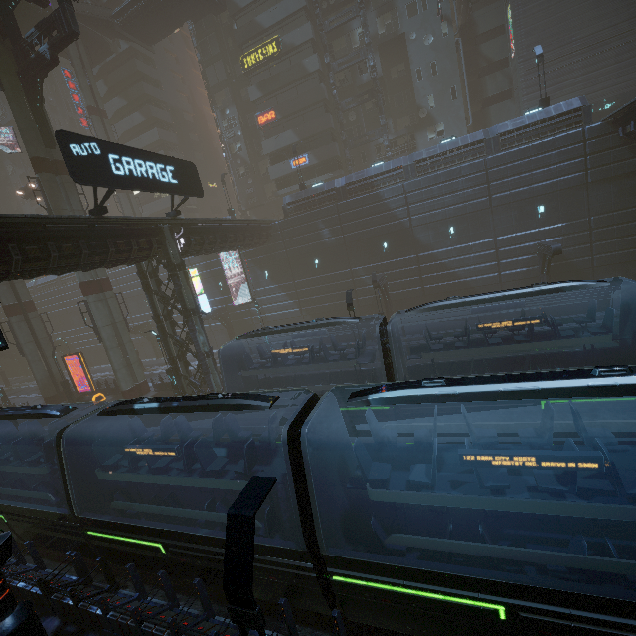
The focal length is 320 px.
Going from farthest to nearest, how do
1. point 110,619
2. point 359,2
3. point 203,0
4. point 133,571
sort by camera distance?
1. point 203,0
2. point 359,2
3. point 133,571
4. point 110,619

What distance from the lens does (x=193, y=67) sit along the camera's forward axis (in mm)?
55281

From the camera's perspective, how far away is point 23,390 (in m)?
42.2

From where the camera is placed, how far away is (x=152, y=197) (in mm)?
50625

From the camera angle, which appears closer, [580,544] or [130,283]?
[580,544]

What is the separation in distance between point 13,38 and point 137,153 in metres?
17.5

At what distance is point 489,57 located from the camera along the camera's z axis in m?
33.0

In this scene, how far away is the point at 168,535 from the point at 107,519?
2.34m

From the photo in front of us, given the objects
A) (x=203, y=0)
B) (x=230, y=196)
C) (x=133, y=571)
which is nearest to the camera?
(x=133, y=571)

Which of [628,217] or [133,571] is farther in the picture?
[628,217]

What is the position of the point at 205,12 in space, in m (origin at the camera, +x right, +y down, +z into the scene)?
(-13.29, -36.01, 37.47)

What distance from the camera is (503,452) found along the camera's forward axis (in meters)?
5.07

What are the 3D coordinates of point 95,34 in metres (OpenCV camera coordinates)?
(-28.81, -36.80, 41.25)

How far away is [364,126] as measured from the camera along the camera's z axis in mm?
37375

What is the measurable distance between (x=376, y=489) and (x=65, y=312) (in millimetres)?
54466

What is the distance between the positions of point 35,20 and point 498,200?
5411cm

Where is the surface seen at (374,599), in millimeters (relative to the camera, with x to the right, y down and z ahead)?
(1166, 5852, 6605)

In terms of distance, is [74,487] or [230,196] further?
[230,196]

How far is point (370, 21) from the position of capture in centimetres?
3438

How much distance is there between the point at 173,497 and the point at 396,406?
28.3 feet

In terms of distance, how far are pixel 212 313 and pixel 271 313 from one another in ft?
20.3

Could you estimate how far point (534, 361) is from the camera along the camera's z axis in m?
12.8

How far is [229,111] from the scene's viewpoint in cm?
4084
